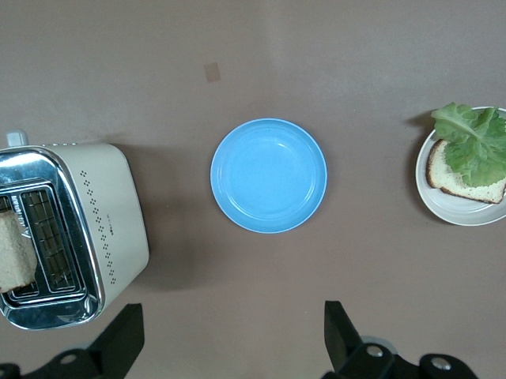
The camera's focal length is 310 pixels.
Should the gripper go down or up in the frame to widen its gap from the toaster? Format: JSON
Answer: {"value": "down"}
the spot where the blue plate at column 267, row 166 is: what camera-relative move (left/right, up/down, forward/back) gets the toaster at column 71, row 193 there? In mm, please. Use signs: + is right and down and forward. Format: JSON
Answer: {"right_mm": 254, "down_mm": -48, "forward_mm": 151}
